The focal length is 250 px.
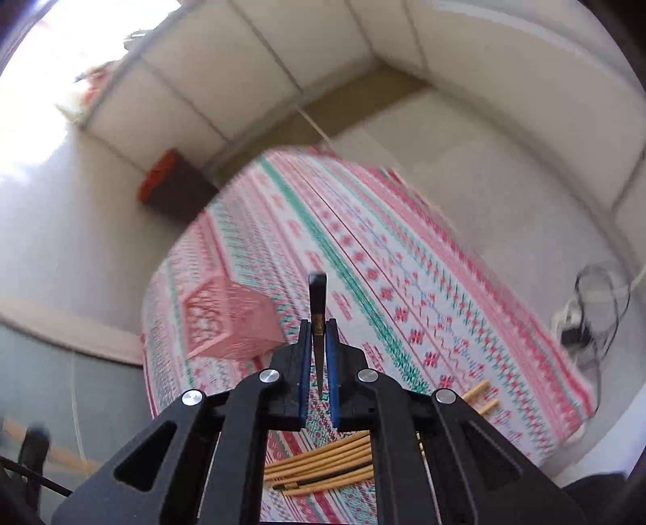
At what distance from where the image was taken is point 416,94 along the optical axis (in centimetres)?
73.5

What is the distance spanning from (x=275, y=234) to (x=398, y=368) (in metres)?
0.258

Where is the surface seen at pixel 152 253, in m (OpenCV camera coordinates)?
(-0.637, -0.048, 0.797)

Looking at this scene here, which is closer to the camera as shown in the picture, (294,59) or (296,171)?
(296,171)

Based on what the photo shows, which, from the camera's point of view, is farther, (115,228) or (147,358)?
(115,228)

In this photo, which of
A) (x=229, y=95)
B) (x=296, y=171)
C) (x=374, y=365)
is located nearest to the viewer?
(x=374, y=365)

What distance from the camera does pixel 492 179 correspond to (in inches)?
19.58

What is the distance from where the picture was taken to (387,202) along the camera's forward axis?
12.03 inches

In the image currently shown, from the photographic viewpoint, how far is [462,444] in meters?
0.044

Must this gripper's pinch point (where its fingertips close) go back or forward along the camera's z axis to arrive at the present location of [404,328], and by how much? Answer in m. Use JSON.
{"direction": "forward", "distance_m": 0.110}

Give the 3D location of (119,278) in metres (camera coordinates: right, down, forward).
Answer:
(-0.635, 0.037, 0.604)

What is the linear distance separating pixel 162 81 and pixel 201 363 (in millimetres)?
1033

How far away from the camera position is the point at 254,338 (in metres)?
0.246

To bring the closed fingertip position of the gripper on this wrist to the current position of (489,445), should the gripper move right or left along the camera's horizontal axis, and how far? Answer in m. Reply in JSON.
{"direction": "right", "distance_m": 0.045}

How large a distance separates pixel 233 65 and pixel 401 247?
3.266 ft

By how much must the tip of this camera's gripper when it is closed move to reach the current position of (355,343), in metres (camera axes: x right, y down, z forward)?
(0.038, 0.047, 0.127)

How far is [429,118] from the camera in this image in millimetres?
663

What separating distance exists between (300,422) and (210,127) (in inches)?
46.26

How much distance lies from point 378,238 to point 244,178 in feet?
1.021

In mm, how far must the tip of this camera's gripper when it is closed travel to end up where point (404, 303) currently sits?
150

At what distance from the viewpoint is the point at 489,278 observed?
8.85 inches

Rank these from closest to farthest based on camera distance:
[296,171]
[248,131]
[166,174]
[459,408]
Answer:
[459,408] < [296,171] < [166,174] < [248,131]

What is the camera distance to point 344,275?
0.969 feet

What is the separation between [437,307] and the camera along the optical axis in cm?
23.1

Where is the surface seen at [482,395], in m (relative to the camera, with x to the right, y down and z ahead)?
(0.155, 0.123, 0.175)

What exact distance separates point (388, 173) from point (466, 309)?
0.766ft

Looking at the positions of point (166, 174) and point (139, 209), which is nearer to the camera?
point (166, 174)
